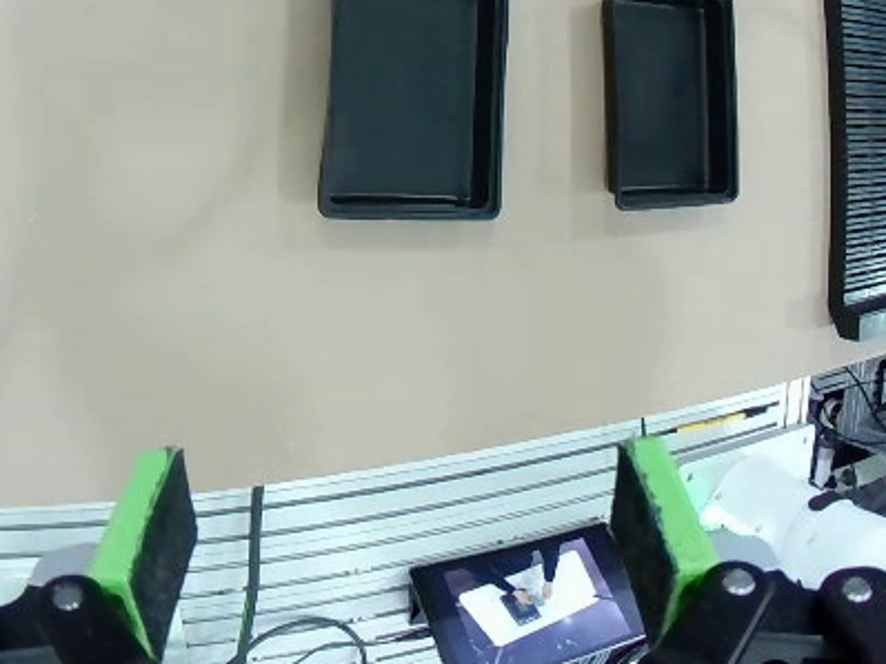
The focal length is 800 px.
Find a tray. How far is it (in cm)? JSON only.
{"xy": [418, 21], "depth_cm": 58.8}
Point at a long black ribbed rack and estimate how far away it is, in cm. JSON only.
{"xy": [882, 292], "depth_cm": 78.0}
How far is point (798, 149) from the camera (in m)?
0.741
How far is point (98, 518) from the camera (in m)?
0.657
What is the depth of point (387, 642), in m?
0.779
